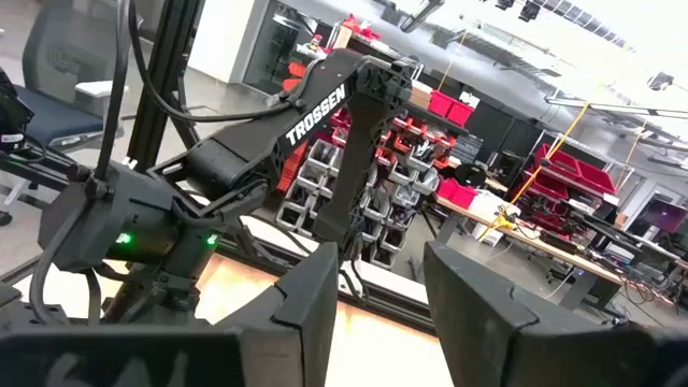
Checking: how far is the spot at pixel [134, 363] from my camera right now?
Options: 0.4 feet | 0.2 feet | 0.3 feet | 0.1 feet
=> 0.1 feet
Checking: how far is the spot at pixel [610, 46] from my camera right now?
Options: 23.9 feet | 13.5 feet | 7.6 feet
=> 13.5 feet
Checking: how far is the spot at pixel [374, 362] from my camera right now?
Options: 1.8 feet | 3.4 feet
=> 1.8 feet
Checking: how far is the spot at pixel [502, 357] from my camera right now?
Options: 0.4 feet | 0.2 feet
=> 0.2 feet
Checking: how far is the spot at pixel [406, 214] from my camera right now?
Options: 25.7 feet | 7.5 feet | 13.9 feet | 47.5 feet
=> 7.5 feet
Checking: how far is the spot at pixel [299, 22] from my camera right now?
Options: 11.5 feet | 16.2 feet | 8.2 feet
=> 16.2 feet
